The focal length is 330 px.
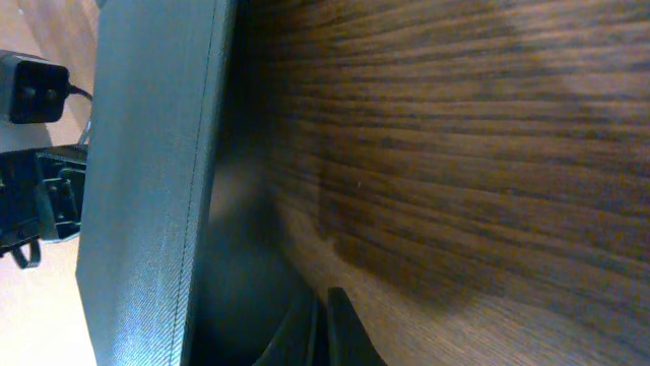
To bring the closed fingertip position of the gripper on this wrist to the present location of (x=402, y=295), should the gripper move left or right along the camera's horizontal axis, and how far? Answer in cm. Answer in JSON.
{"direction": "right", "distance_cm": 2.4}

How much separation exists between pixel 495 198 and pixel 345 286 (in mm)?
70

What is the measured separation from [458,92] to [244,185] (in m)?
0.11

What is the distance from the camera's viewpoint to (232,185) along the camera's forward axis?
15.9 centimetres

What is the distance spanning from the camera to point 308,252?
0.427ft

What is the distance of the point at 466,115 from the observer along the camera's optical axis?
0.06 meters

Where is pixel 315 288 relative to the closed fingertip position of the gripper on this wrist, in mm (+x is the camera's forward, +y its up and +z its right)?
(44, -10, -3)

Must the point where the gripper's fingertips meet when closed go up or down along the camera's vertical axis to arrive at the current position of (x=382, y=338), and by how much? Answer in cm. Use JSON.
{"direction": "down", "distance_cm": 2.0}

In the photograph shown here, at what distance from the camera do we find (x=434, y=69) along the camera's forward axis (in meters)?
0.06

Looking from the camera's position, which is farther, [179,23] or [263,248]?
[263,248]

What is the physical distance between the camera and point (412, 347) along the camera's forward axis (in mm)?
103

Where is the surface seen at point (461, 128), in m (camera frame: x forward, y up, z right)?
(0.063, 0.010, 0.027)

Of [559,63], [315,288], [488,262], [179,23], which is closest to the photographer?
[559,63]

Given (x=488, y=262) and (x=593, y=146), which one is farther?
(x=488, y=262)

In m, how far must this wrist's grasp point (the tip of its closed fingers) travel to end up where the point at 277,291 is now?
0.06

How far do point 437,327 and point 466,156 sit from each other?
0.05 metres

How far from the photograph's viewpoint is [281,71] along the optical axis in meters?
0.10

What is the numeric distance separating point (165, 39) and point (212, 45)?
0.04m

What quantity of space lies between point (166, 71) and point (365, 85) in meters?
0.06

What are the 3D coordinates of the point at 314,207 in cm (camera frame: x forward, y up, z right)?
(11.3, -0.9, -0.3)

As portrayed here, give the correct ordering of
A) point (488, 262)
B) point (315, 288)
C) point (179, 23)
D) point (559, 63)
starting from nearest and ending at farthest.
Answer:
point (559, 63), point (488, 262), point (179, 23), point (315, 288)

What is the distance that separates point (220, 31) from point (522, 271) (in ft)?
0.26

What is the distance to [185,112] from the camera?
82 mm

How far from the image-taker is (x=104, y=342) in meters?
0.14

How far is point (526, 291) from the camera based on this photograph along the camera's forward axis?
0.07m

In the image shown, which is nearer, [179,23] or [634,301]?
[634,301]

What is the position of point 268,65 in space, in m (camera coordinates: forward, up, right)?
(0.101, 0.036, -0.016)
